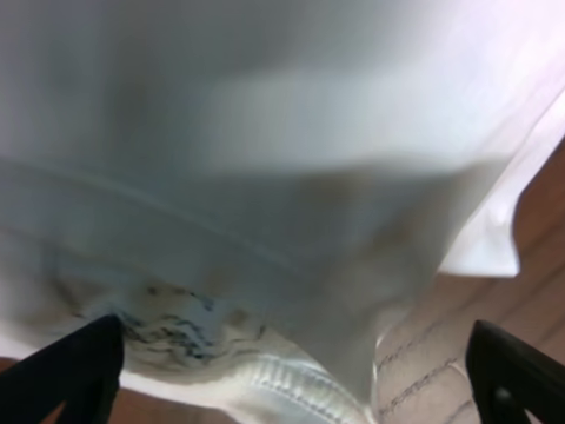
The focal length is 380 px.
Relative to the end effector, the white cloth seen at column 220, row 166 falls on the left.
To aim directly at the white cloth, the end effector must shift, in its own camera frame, up.
